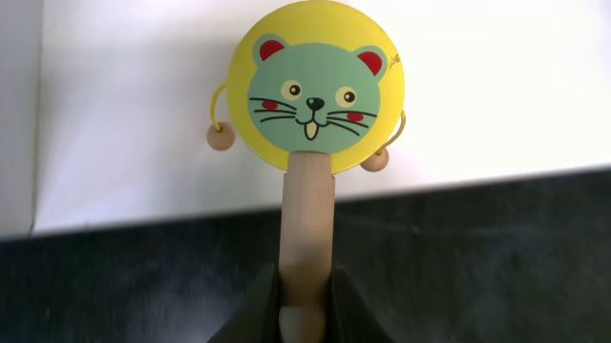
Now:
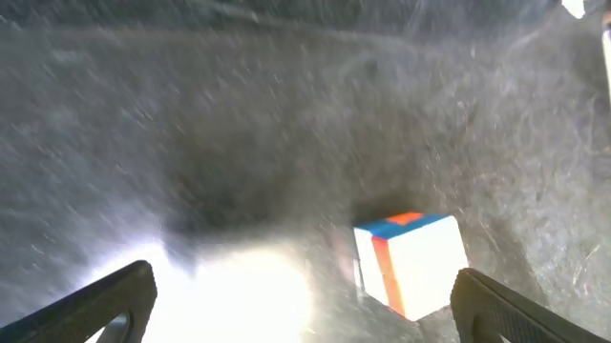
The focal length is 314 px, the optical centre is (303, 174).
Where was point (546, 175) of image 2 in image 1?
out of view
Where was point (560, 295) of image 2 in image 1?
out of view
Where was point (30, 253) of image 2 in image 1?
out of view
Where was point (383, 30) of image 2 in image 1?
[518, 217]
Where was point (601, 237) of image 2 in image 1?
out of view
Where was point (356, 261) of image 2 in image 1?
out of view
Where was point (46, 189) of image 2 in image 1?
out of view
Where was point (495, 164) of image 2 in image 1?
out of view
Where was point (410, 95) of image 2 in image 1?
[551, 275]
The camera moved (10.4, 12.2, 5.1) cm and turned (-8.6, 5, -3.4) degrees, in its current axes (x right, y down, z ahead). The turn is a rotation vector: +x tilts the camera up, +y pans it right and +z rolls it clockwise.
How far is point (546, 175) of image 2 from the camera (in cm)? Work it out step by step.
Match in image 1: out of view, so can't triangulate
Depth: about 28.9 cm
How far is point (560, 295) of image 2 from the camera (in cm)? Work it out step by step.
Match in image 1: out of view, so can't triangulate
Depth: about 28.4 cm
